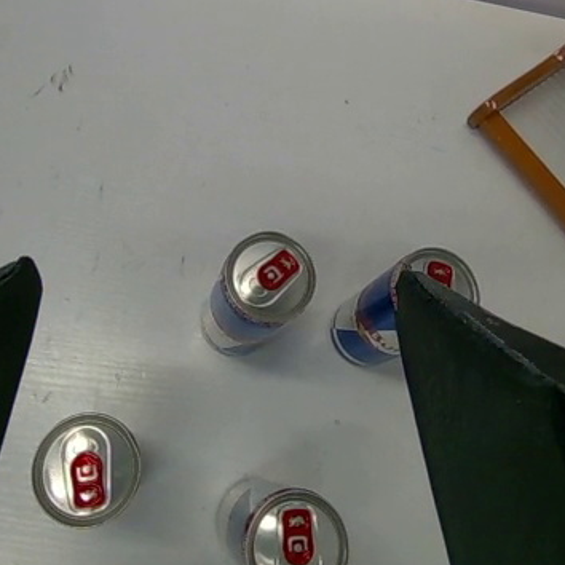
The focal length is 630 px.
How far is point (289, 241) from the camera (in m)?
0.355
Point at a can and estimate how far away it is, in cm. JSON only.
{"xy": [88, 457], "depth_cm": 29.8}
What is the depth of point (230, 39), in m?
0.558
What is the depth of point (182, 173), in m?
0.504
